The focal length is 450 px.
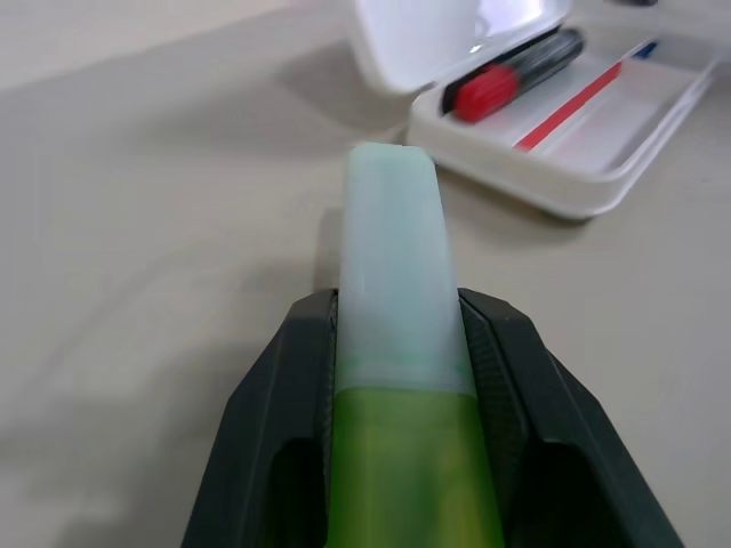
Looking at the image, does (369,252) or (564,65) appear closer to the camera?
(369,252)

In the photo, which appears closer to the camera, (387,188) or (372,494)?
(372,494)

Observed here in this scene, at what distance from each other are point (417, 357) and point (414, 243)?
0.111 feet

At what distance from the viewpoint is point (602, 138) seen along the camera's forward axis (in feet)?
0.652

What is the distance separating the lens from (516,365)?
0.069 metres

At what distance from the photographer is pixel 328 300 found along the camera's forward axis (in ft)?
0.303

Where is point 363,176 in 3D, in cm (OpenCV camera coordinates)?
(0.0, -3.0, 13.4)

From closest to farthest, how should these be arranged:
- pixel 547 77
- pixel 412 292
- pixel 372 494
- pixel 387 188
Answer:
pixel 372 494, pixel 412 292, pixel 387 188, pixel 547 77

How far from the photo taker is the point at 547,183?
6.04 inches

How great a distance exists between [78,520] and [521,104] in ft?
0.738

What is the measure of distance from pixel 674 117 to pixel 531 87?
0.208 feet

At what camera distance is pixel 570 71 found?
0.244 metres

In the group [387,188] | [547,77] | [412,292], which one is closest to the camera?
[412,292]

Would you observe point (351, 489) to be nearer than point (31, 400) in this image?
Yes

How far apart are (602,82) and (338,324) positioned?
0.214 metres

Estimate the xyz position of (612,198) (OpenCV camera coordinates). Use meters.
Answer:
(0.082, -0.026, 0.149)

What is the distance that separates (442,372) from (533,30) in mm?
219

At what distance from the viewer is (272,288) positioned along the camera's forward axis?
0.436 feet

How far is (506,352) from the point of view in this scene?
7.2 centimetres

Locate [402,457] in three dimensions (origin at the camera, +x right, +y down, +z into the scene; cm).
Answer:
(0.6, 2.9, 7.2)

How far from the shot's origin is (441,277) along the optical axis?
9.8 cm

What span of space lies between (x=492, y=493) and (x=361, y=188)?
0.086 m

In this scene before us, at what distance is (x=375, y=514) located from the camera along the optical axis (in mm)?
68
